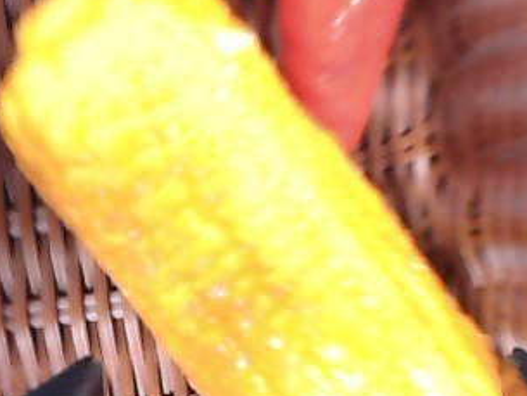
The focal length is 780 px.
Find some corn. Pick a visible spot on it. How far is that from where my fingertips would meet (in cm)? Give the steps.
Where the fingertips would meet: pixel (313, 374), depth ≈ 12.3 cm
Corn: pixel (258, 341), depth ≈ 12.7 cm
Ahead = object depth - fingertip depth = 12.7 - 12.3 = 0.4 cm
Right of the fingertips ≈ -0.9 cm
Down from the fingertips ≈ -0.4 cm
Total distance = √(ahead² + right² + down²) = √(0.4² + (-0.9)² + (-0.4)²) = 1.1 cm
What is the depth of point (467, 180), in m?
0.17
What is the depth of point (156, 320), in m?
0.13
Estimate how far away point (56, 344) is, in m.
0.16
